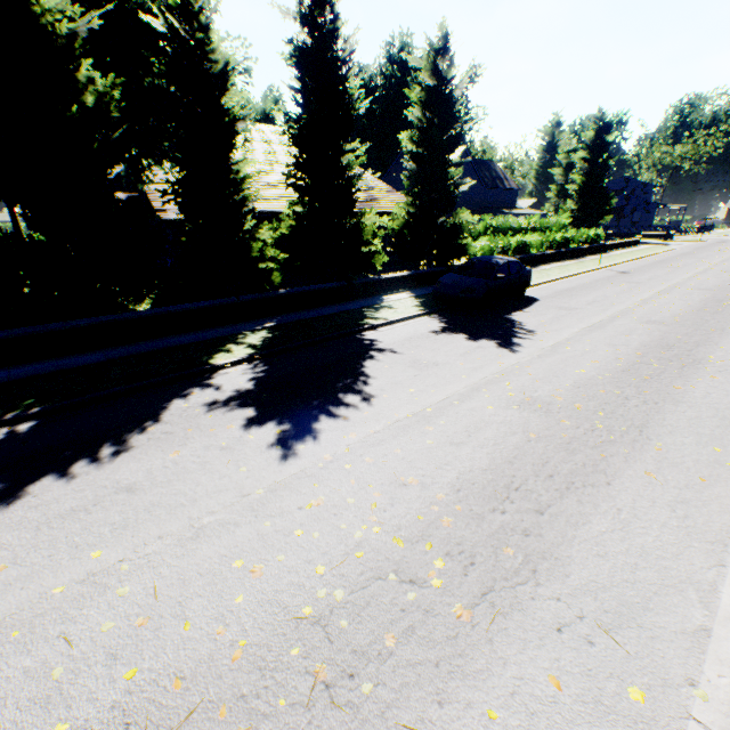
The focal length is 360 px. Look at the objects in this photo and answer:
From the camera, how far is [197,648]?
2910 millimetres

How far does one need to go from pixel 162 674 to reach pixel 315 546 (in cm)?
152

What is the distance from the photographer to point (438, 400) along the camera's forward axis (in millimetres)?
6766

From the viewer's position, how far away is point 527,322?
38.3 ft

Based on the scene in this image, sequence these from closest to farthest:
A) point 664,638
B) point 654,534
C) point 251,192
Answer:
point 664,638 < point 654,534 < point 251,192

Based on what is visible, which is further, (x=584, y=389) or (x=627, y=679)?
(x=584, y=389)

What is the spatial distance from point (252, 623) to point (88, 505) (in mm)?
2745

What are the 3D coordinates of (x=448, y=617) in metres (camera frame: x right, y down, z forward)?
(0.72, 2.15, 3.11)

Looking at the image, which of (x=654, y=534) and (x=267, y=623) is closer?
(x=267, y=623)

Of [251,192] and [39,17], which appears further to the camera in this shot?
[251,192]

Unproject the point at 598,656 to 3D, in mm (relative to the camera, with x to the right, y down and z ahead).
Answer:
(1810, 2261, 2832)

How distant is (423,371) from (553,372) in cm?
280

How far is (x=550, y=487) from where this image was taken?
4.58 meters

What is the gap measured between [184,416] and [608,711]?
20.8ft

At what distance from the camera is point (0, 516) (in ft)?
13.9

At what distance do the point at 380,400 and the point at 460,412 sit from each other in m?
1.45

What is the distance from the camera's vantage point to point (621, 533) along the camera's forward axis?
3.92 meters

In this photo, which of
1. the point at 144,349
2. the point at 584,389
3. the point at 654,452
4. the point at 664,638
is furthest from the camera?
the point at 144,349

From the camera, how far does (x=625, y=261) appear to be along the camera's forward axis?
26.0 meters

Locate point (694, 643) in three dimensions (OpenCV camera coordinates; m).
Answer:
(2.62, 2.22, 2.91)

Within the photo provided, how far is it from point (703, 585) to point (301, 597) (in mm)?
3689

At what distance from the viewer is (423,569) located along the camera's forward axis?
3535 millimetres

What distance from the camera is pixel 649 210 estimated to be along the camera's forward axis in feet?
213
